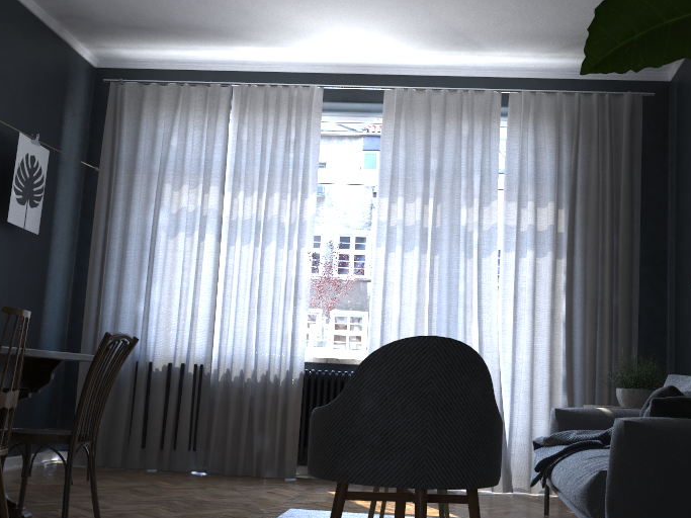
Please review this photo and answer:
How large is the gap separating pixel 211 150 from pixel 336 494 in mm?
4096

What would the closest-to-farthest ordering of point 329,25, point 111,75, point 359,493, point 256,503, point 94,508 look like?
1. point 359,493
2. point 94,508
3. point 256,503
4. point 329,25
5. point 111,75

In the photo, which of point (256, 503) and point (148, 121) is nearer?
point (256, 503)

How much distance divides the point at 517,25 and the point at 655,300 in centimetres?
212

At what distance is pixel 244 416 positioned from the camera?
6.19 metres

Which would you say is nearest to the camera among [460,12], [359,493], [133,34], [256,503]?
[359,493]

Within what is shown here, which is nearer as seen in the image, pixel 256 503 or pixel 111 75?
pixel 256 503

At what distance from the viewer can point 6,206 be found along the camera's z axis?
18.9 feet

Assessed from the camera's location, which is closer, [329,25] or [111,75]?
[329,25]

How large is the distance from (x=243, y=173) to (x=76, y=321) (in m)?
1.64

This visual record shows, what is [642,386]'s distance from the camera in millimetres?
5127

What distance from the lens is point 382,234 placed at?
6.29 metres

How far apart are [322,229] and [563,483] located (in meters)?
3.47

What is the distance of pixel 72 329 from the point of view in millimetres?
6675

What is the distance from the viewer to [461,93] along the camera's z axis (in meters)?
6.32

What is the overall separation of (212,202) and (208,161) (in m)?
0.30

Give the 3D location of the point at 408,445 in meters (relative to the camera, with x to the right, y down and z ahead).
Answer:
(0.19, 0.56, 2.68)

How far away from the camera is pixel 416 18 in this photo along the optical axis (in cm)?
574

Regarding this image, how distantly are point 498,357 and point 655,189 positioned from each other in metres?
1.66

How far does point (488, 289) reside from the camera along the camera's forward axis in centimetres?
609

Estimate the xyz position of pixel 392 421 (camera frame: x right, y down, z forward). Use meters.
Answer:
(0.14, 0.49, 2.69)

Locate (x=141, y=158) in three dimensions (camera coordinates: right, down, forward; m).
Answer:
(-1.49, -0.74, 6.65)

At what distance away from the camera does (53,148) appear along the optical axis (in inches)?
240
